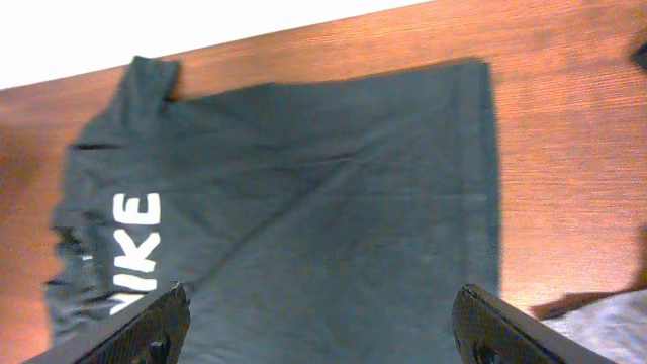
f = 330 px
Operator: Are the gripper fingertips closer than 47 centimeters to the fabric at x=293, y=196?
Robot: Yes
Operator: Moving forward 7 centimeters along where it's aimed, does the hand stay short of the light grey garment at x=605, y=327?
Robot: Yes
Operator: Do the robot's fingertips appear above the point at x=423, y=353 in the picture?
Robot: Yes.
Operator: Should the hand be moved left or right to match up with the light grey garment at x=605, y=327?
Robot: Pretty sure it's right.
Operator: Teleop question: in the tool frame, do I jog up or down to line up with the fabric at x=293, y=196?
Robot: In gripper coordinates, pointing straight at the fabric at x=293, y=196 requires the gripper to move down.
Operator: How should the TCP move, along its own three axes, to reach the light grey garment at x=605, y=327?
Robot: Go 26.1 centimeters right, 17.5 centimeters down and 14.7 centimeters forward.
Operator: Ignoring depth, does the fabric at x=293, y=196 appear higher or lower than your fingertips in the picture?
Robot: In the picture, the fabric at x=293, y=196 appears higher than the fingertips.
